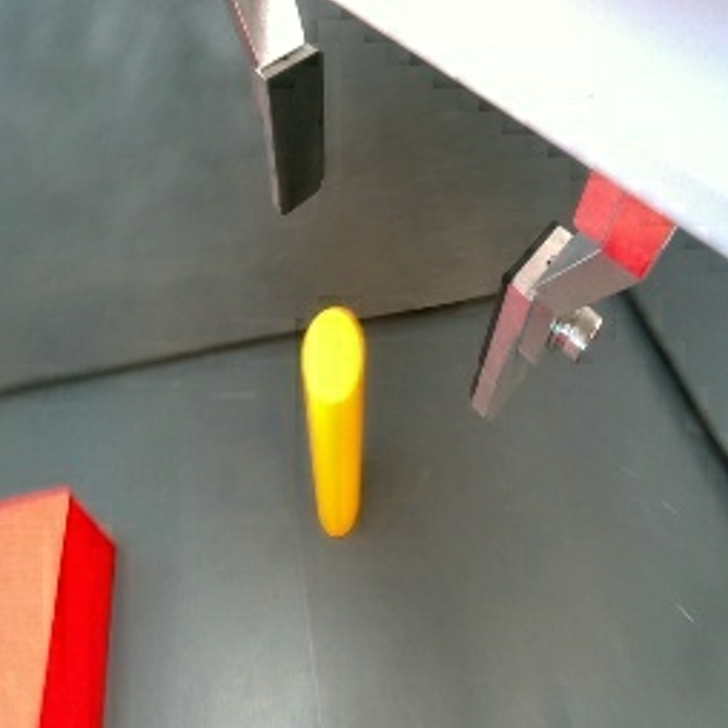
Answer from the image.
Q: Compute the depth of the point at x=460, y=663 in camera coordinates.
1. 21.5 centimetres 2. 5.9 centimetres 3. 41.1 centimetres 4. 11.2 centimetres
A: 1
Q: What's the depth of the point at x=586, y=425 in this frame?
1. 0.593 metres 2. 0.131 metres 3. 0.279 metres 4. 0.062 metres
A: 3
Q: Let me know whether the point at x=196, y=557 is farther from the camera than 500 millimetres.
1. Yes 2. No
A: 2
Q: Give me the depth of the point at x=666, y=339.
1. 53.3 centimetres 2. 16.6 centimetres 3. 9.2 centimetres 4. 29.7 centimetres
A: 4
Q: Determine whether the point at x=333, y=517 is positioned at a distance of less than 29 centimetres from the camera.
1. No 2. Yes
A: 2
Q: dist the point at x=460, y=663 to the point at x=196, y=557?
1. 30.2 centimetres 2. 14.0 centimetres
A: 2
